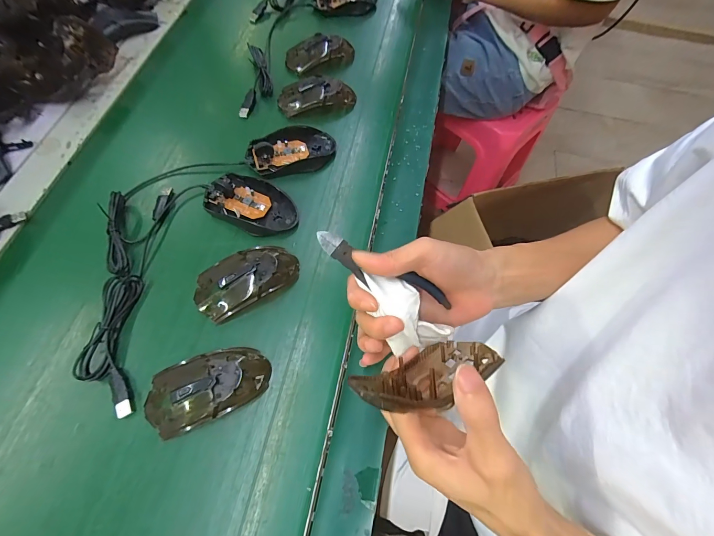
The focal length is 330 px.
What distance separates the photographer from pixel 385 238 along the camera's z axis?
389 millimetres

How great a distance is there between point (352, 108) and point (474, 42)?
0.475m

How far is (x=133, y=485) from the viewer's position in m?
0.284

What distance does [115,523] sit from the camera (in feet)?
0.891

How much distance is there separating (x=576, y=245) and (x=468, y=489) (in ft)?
0.795

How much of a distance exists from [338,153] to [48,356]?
38.8 cm

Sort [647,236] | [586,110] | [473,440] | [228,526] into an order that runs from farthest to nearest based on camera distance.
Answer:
[586,110] > [228,526] > [647,236] > [473,440]

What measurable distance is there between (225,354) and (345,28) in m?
0.579

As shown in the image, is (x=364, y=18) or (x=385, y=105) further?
(x=364, y=18)

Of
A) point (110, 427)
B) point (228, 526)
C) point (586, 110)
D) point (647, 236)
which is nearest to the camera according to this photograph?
point (647, 236)

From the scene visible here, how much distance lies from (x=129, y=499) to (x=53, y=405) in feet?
0.375

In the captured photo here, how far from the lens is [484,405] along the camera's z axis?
193 mm

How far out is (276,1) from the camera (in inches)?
22.02

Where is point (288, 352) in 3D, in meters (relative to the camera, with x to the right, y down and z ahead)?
(-0.070, 0.086, 0.332)

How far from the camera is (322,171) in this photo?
43.4 cm

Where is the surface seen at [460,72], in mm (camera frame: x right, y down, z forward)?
(236, -448, 750)

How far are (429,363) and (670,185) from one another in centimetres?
23.3

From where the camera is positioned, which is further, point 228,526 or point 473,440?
point 228,526

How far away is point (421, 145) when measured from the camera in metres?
0.457

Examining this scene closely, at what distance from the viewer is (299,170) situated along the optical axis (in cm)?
42.1

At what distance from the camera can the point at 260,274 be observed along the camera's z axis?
33.9 cm

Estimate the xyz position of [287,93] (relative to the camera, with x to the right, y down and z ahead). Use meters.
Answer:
(-0.101, -0.252, 0.473)
